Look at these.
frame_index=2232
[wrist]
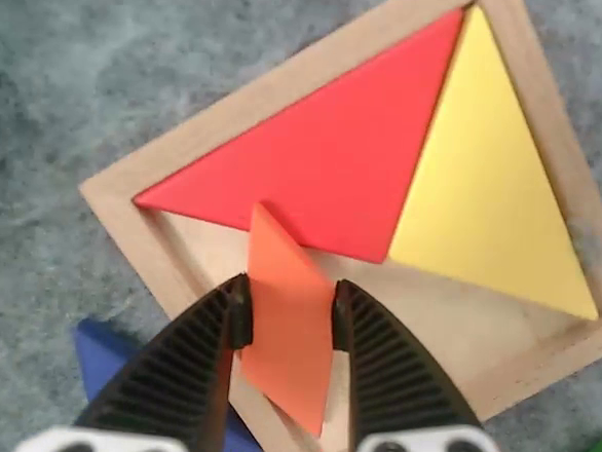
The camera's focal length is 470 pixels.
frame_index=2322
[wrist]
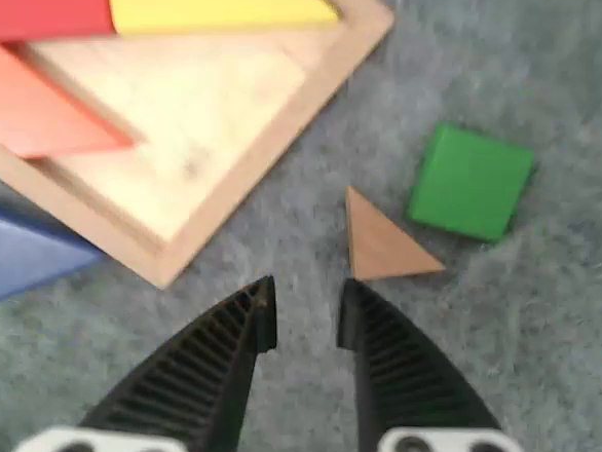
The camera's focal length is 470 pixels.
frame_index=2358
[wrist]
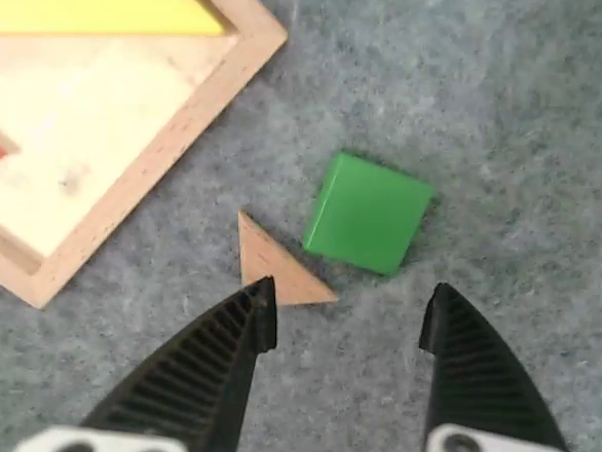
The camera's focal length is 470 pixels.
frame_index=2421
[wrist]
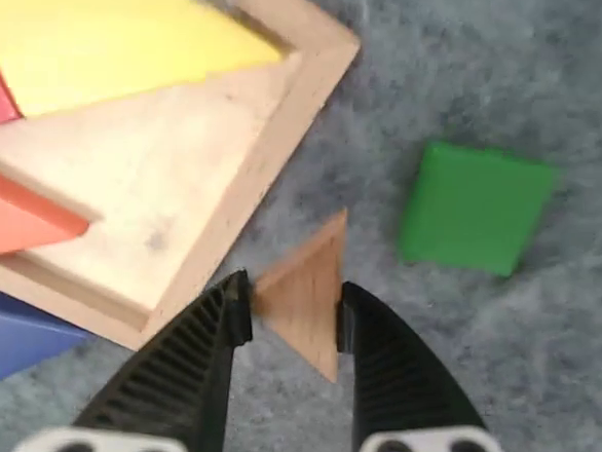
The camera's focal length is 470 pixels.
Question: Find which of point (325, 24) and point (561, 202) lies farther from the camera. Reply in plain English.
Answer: Farther: point (561, 202)

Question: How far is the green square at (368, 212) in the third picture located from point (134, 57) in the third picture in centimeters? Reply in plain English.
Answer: 8.9 cm

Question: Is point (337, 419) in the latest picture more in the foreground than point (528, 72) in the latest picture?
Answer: No.

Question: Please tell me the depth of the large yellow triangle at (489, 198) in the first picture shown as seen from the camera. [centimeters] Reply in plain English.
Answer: About 13.6 cm.

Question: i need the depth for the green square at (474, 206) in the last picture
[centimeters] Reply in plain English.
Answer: It's 13.3 cm away.

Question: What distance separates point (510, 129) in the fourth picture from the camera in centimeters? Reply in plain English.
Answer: Estimated at 13.1 cm.

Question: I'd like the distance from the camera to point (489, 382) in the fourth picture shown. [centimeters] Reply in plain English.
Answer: Looks like 17.7 cm.

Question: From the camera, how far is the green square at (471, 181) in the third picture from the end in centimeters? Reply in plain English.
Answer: 16.3 cm.

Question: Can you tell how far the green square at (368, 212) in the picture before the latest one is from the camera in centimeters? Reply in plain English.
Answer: Roughly 15.8 cm.

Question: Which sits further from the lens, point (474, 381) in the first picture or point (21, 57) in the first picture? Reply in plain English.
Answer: Point (474, 381) in the first picture is further.

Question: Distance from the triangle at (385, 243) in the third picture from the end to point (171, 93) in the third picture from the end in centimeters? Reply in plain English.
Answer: About 9.2 cm.

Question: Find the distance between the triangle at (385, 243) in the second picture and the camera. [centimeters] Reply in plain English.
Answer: Maybe 17.1 cm.

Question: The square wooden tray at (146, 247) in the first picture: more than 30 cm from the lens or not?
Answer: No.

